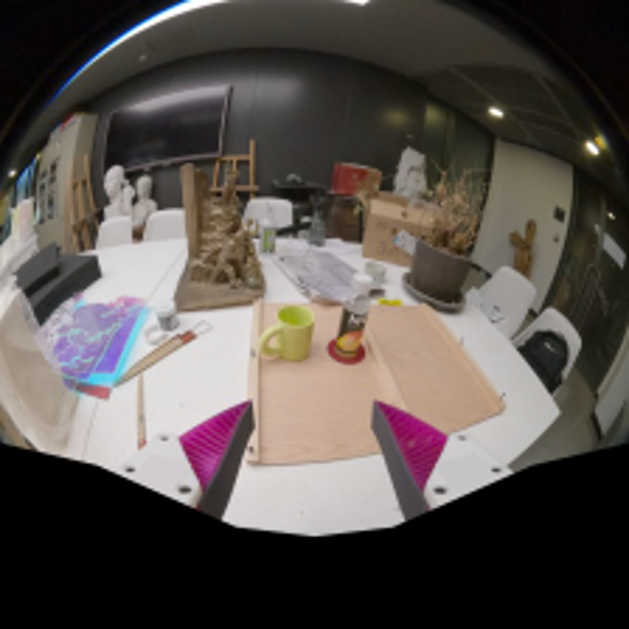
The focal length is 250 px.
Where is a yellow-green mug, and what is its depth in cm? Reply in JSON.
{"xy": [293, 329], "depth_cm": 46.4}
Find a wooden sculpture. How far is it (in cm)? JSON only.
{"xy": [223, 268], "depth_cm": 65.6}
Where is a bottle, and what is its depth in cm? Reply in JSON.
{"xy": [355, 310], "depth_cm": 48.7}
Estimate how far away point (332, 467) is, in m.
0.330
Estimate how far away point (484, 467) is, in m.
0.063
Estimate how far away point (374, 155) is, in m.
2.302
